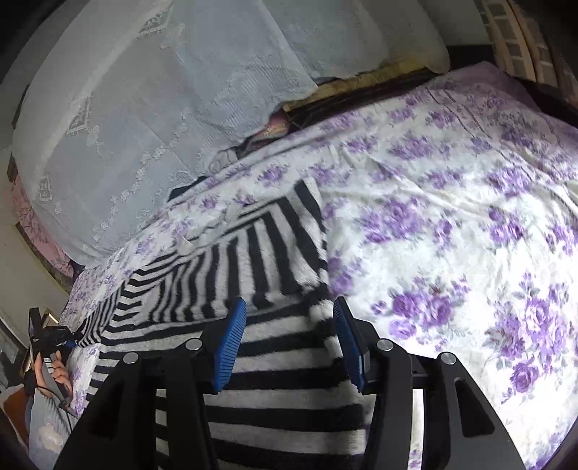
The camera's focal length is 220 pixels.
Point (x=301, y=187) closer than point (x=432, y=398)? No.
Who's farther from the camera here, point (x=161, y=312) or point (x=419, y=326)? Point (x=161, y=312).
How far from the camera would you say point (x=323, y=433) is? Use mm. 85 mm.
